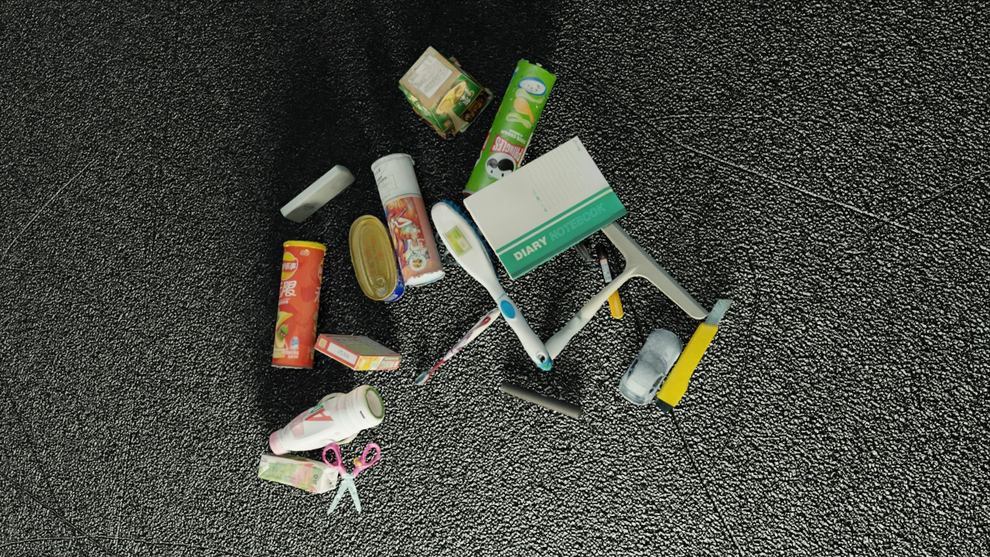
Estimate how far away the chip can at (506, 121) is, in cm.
115.2
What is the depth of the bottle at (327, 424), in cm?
116.0
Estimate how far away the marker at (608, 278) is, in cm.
110.4
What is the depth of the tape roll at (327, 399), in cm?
119.8
